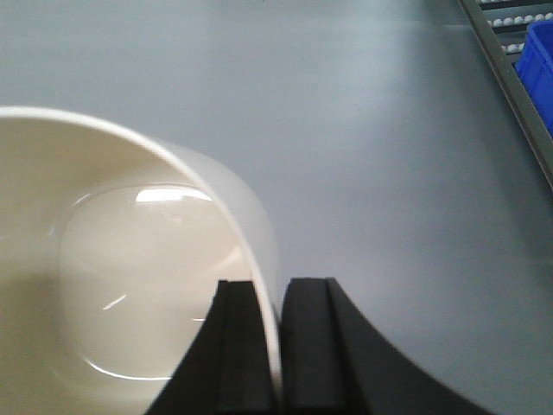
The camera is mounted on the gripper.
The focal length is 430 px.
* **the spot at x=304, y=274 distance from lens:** 1.141 meters
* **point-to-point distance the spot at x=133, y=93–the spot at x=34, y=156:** 1.597 meters
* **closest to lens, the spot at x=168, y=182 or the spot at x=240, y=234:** The spot at x=240, y=234
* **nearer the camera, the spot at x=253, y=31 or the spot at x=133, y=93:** The spot at x=133, y=93
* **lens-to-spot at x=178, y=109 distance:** 1.564 meters
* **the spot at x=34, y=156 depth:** 0.133 meters
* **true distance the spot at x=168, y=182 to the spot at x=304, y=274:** 1.013 meters
